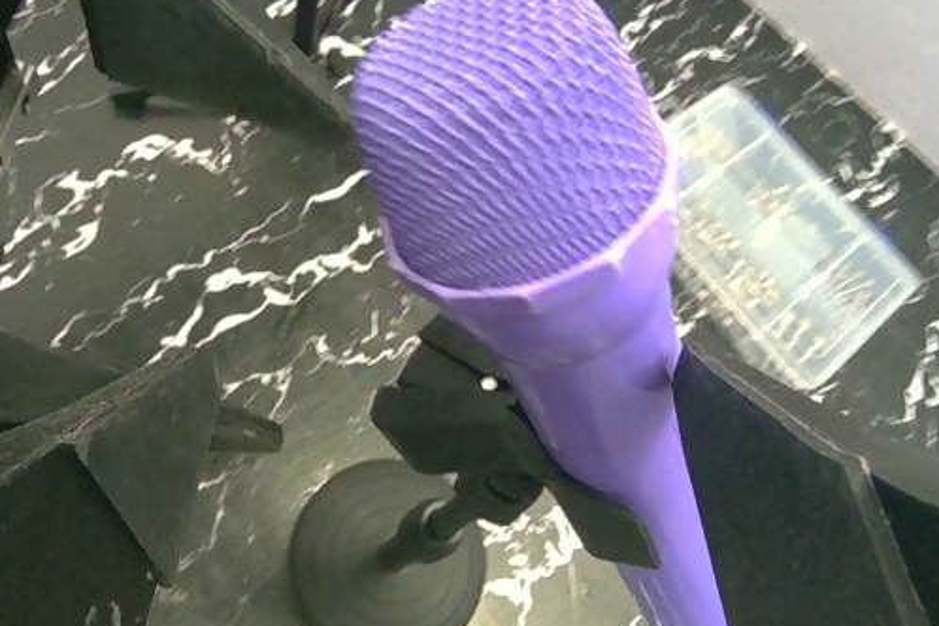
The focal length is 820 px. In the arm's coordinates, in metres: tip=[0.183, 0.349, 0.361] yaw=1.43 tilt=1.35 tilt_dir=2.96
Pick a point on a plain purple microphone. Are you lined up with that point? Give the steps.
Plain purple microphone: at (504, 119)
Where the gripper would land, going straight down: (443, 360)
Error right in the image ≈ -0.001 m
Error up in the image ≈ 0.015 m
Image right, in the arm's axes = (cos(yaw), sin(yaw)) = (cos(1.43), sin(1.43)) = (0.140, 0.990)
Image up, in the arm's axes = (-sin(yaw), cos(yaw)) = (-0.990, 0.140)
Move = error right × image right + error up × image up = -0.001 × (0.140, 0.990) + 0.015 × (-0.990, 0.140) = (-0.015, 0.001) m
Target = tip + move = (0.183, 0.349) + (-0.015, 0.001) = (0.168, 0.350) m
Distance to move = √((-0.015)² + 0.001²) = 0.015 m
Lined up (within 0.02 m)? 0.015 < 0.02, so yes
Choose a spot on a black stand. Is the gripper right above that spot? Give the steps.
Black stand: at (378, 519)
Where the gripper would land, going straight down: (443, 360)
Error right in the image ≈ 0.027 m, after correcting for the viewing angle (in raw pixels, the point is left of the landing spot)
Error up in the image ≈ 0.028 m, after correcting for the viewing angle (in raw pixels, the point is below the landing spot)
Image right, in the arm's axes = (cos(yaw), sin(yaw)) = (cos(1.43), sin(1.43)) = (0.140, 0.990)
Image up, in the arm's axes = (-sin(yaw), cos(yaw)) = (-0.990, 0.140)
Move = error right × image right + error up × image up = 0.027 × (0.140, 0.990) + 0.028 × (-0.990, 0.140) = (-0.024, 0.031) m
Target = tip + move = (0.183, 0.349) + (-0.024, 0.031) = (0.159, 0.380) m
Distance to move = √((-0.024)² + 0.031²) = 0.039 m
Lined up (within 0.02 m)? 0.039 ≥ 0.02, so no
